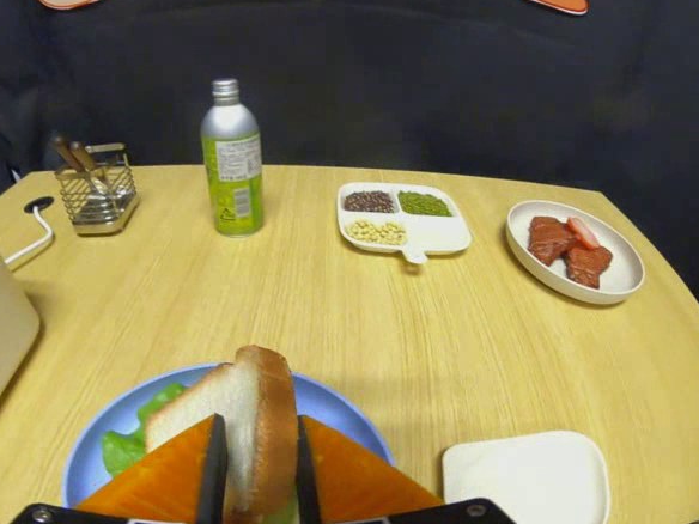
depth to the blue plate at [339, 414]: 23.4 cm.
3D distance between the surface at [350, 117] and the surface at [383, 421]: 56.5 cm.
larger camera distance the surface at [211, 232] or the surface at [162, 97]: The surface at [162, 97].
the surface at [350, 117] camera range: 64.3 cm.
